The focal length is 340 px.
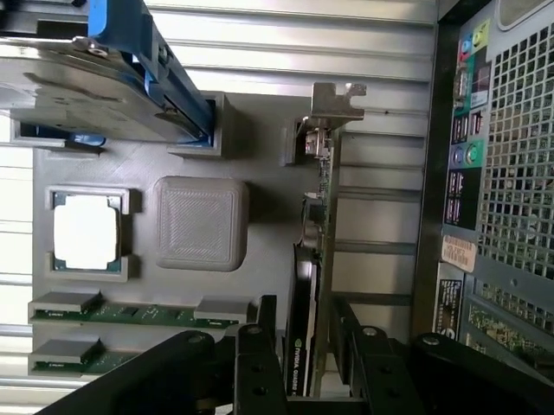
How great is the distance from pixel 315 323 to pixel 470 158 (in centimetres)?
13.6

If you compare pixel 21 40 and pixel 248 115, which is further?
pixel 248 115

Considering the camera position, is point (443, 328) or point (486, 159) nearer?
point (486, 159)

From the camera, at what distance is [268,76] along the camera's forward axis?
0.805 feet

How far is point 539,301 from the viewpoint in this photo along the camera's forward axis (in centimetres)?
14.6

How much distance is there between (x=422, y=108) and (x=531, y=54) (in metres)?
0.087

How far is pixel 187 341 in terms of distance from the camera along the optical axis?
0.099 metres

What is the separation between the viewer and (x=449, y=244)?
223 mm

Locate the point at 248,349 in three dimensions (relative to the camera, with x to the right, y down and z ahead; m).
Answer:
(-0.008, 0.039, 0.096)

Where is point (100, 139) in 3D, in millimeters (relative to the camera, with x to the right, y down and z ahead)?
(-120, -49, 232)

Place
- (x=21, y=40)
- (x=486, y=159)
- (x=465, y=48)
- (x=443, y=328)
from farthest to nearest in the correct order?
(x=443, y=328)
(x=465, y=48)
(x=486, y=159)
(x=21, y=40)

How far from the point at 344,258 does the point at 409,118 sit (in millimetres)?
113

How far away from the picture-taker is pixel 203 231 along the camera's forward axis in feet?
0.332

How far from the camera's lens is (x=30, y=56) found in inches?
3.61

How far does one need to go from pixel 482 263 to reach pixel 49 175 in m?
0.284

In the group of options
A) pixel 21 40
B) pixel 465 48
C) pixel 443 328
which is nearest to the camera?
pixel 21 40

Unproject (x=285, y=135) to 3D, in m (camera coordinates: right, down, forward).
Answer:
(0.006, -0.054, 0.239)

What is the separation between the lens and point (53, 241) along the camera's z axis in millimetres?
238

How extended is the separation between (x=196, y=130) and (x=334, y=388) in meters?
0.215

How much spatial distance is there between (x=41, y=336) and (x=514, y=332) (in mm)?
305

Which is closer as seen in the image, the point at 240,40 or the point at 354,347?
the point at 354,347

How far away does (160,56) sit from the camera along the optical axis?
0.108 metres

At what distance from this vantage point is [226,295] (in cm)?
24.7
